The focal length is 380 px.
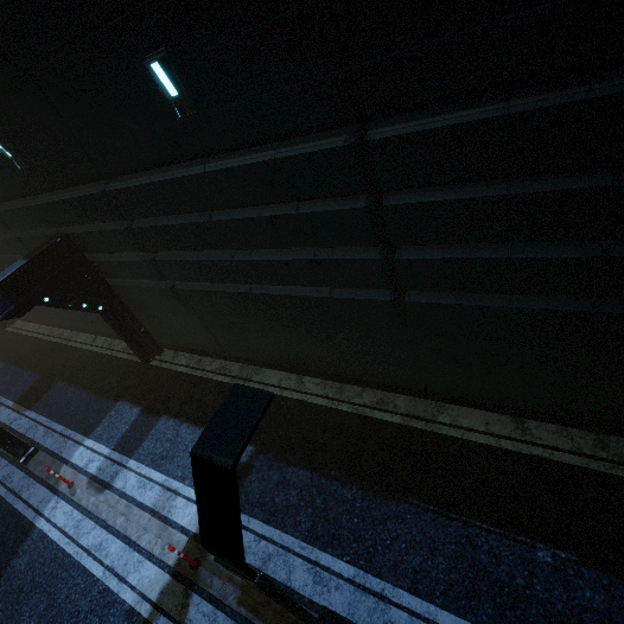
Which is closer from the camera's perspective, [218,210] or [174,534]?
[218,210]

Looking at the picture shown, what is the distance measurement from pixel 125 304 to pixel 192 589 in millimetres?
7836

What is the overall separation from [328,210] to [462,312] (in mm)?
2707

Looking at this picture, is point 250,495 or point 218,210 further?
point 250,495

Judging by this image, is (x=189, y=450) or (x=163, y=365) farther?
(x=163, y=365)

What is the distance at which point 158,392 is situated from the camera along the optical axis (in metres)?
11.6

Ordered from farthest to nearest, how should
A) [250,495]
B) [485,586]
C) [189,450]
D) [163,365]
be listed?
[163,365] → [189,450] → [250,495] → [485,586]

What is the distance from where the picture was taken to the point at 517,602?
19.1 ft

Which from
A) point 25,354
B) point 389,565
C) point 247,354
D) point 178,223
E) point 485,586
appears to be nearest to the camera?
point 485,586

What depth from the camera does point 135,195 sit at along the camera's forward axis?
24.7ft

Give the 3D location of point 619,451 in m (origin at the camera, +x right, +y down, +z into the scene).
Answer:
(5.14, 2.32, 6.78)

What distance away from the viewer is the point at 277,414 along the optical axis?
9543 millimetres

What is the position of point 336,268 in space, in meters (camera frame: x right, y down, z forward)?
(0.41, -0.78, 6.70)

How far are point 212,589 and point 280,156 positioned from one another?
7.71 meters

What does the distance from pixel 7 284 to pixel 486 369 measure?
11.0 m

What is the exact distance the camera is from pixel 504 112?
4021 mm

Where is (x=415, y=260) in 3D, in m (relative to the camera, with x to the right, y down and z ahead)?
(1.57, -0.80, 5.87)

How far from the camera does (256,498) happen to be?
814 centimetres

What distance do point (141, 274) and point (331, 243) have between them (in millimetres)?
6011

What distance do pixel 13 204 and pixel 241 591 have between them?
11.3 metres

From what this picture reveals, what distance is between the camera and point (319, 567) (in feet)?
22.6

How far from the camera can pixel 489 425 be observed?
25.4 feet

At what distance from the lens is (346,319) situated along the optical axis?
300 inches
